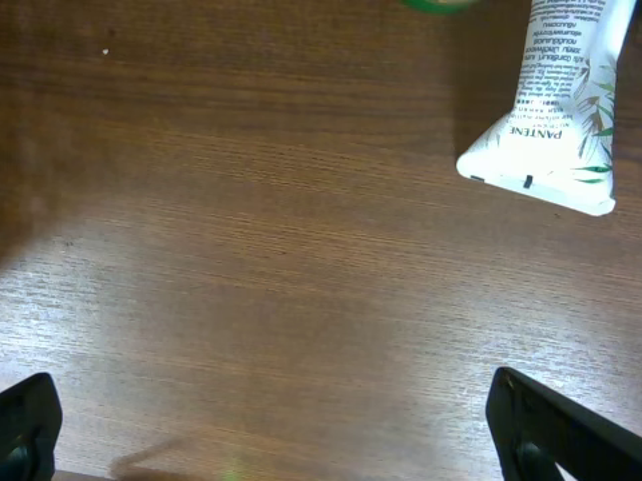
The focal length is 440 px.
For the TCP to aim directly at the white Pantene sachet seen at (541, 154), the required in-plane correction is 12.6 centimeters to the right and 1.9 centimeters up.
